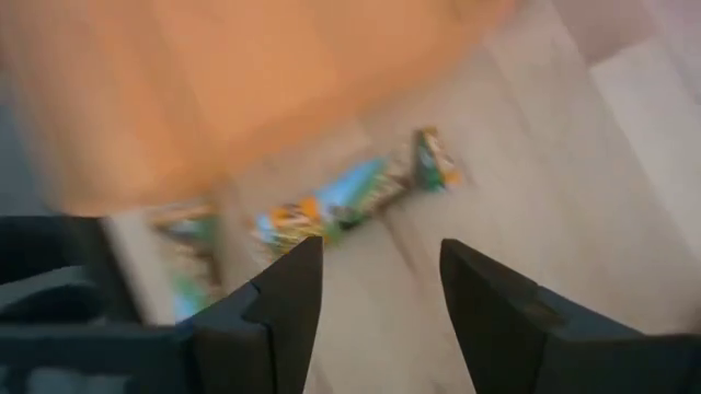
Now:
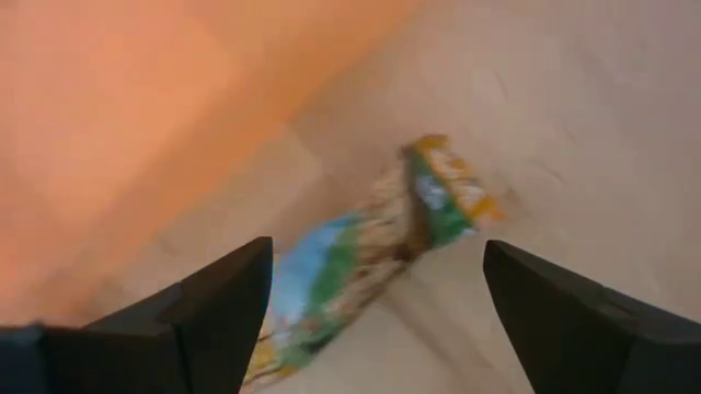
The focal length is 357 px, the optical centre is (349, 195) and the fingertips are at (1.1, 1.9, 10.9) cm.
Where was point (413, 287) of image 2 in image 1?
[402, 214]
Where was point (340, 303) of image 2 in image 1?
[366, 203]
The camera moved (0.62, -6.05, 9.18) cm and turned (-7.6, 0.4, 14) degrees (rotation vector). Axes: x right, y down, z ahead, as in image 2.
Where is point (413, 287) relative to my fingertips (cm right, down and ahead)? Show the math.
Same point in image 1: (402, 214)
Lens distortion: small
Without the rotation = (402, 214) rotated by (7.6, -0.4, -14) degrees = (397, 154)
Shift in y = 154 - 287 = -133 px
Pixels from centre = 154 - 195 = -41 px
Depth = (focal length * move down - pixels from centre * move ahead) / shift = (357 * (-6.05) - (-41) * 9.18) / (-133) = (-2159.85 - (-376.38)) / (-133) = -1783.47 / (-133) = 13.4 cm
Right of the camera = (x - centre x) * depth / focal length = (413 - 349) * 13.4 / 357 = 2.4 cm
Down from the camera = (y - centre y) * depth / focal length = (287 - 195) * 13.4 / 357 = 3.5 cm
Offset = (right, down, depth) - fingertips = (2.4, 3.5, 13.4) - (1.1, 1.9, 10.9) = (1.3, 1.6, 2.5) cm
Between the fingers? no
